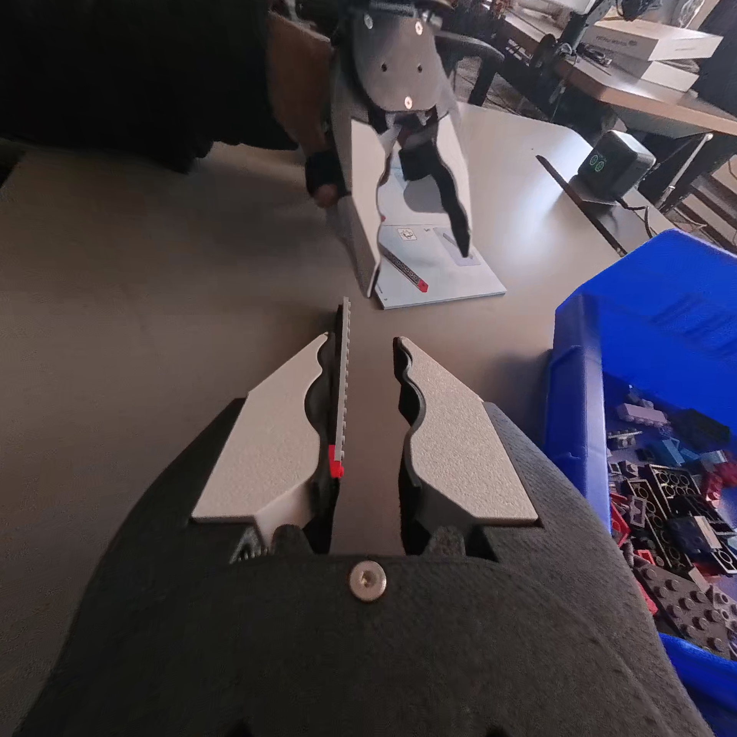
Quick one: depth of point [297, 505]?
~68 millimetres

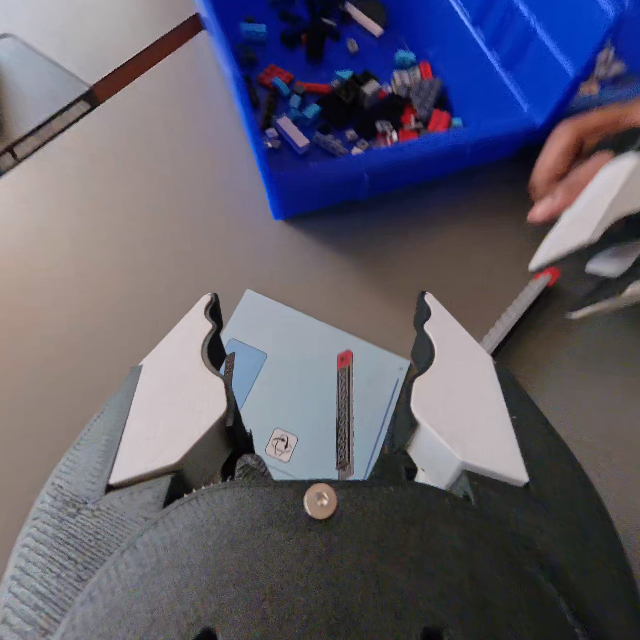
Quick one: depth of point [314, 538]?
~46 millimetres

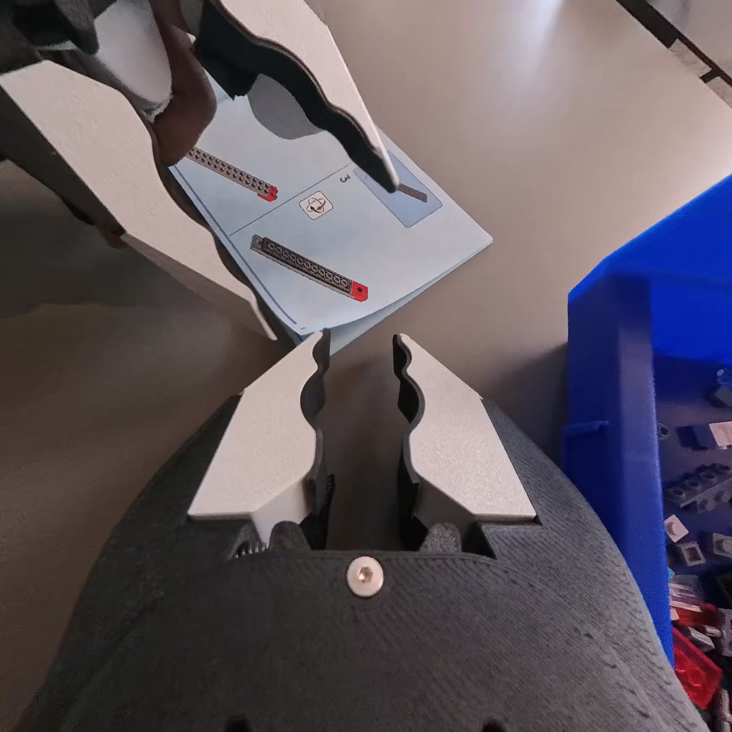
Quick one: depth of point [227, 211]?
~188 millimetres

